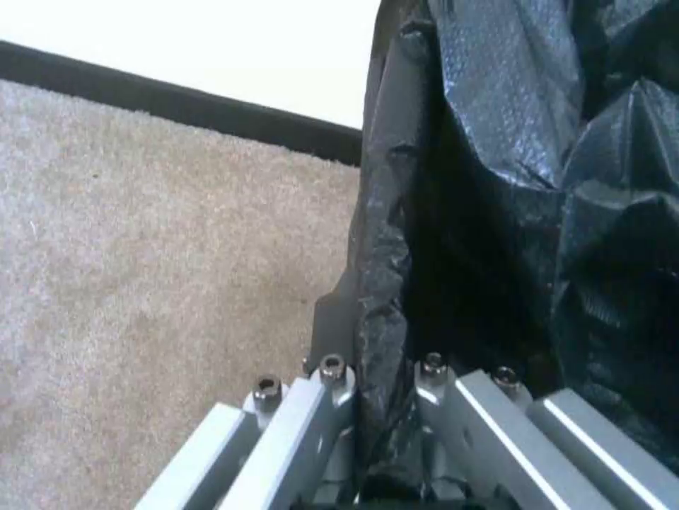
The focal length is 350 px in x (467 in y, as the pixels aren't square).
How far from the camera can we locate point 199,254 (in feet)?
1.584

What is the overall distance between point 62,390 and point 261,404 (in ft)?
1.385

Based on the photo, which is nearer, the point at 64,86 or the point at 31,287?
the point at 31,287

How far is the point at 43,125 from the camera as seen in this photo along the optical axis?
51.9cm

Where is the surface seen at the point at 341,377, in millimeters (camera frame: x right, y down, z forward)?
(1, 25, 97)

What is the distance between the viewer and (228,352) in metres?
0.437

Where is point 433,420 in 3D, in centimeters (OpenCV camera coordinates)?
(2.7, 3.4, 9.7)

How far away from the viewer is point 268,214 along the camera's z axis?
0.528 m

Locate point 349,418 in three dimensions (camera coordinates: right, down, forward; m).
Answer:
(0.003, 0.034, 0.097)

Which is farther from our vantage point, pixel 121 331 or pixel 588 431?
pixel 121 331

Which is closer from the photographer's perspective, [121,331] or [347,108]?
[121,331]

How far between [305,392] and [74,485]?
407 millimetres

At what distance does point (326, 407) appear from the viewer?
0.090 metres

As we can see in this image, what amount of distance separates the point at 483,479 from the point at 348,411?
3.6cm

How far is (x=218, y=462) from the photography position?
76 mm

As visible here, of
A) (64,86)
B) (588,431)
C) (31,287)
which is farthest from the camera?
(64,86)

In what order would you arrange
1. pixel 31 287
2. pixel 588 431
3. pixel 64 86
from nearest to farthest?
pixel 588 431 → pixel 31 287 → pixel 64 86

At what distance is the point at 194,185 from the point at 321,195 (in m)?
0.194

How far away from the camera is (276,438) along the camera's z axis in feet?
0.256

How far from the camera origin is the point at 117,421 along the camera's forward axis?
387 mm

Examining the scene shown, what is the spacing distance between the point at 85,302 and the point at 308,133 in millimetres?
353

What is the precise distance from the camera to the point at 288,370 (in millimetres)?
440

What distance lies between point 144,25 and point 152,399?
0.368 metres
